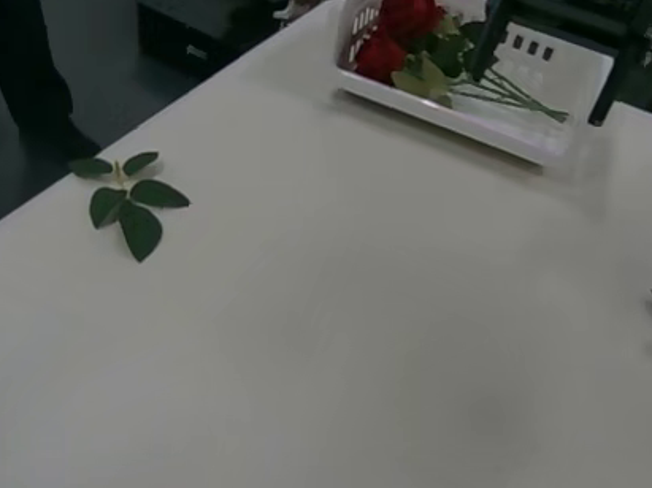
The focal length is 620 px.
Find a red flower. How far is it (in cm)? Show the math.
Pixel: (378, 56)
Endpoints: (367, 77), (392, 41)
Apparent size = √((392 - 367)² + (77 - 41)²) = 44 px
Physical size ≈ 5.9 cm
Distance from the camera = focal length × physical size / apparent size = 620 × 5.9 / 44 = 83.1 cm
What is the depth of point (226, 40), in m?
2.219
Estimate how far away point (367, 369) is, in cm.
52.5
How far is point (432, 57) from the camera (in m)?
0.887
